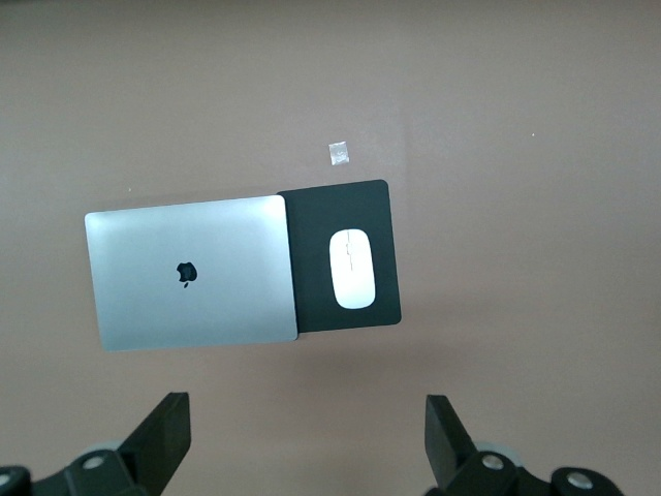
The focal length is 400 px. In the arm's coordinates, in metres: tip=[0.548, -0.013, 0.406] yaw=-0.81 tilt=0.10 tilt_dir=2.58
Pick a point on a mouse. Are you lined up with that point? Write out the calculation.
Mouse: pixel (352, 271)
Spot straight below the gripper: (353, 264)
Error right in the picture ≈ -0.002 m
Error up in the picture ≈ -0.011 m
Picture right, in the arm's axes = (cos(yaw), sin(yaw)) = (cos(-0.81), sin(-0.81)) = (0.689, -0.724)
Picture up, in the arm's axes = (-sin(yaw), cos(yaw)) = (0.724, 0.689)
Move = error right · picture right + error up · picture up = -0.002 · (0.689, -0.724) + (-0.011) · (0.724, 0.689) = (-0.009, -0.006) m
New position = tip + move = (0.548, -0.013) + (-0.009, -0.006) = (0.539, -0.019) m
Distance to move = √((-0.009)² + (-0.006)²) = 0.011 m
Lined up (within 0.02 m)? 0.011 < 0.02, so yes
